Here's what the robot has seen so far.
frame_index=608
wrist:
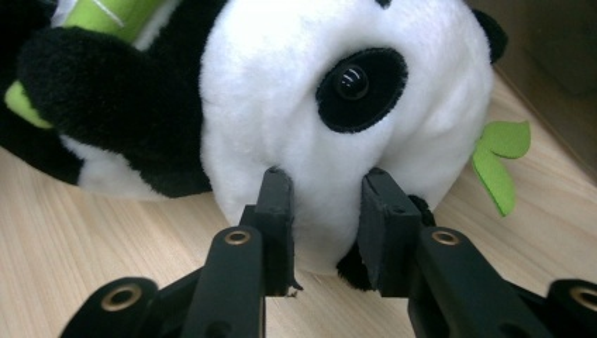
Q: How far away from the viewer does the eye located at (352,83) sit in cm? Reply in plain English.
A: The depth is 9.9 cm.
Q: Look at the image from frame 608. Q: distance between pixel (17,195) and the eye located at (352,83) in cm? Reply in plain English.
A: Just about 23.6 cm.
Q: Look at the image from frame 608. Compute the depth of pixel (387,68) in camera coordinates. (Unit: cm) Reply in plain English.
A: 10.2 cm.
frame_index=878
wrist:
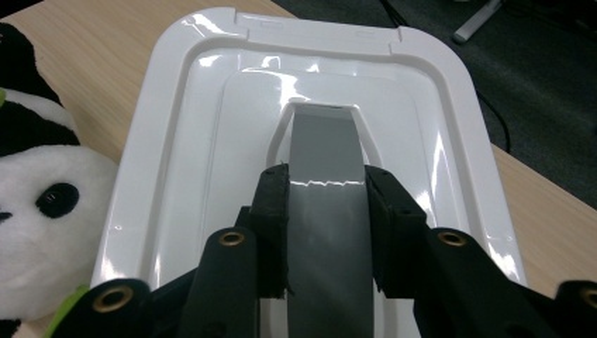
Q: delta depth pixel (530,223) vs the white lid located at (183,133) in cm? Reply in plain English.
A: Roughly 19.5 cm farther from the camera.
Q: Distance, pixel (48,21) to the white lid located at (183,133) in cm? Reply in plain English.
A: Looks like 39.7 cm.
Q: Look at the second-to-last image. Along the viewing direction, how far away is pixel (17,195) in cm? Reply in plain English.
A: It's 20.4 cm away.
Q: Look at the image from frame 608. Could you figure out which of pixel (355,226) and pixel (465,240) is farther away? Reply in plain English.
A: I'd go with pixel (355,226).
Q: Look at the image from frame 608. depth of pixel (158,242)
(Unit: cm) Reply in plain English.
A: Roughly 17.3 cm.
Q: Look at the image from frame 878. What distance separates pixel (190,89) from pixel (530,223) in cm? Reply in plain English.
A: Estimated: 39.5 cm.
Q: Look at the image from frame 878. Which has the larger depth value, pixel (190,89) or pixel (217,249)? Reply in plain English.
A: Pixel (190,89) sits farther back.
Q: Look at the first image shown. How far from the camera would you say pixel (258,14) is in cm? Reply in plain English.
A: Estimated at 10.0 cm.
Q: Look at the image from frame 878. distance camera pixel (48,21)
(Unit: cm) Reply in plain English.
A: Around 39.8 cm.
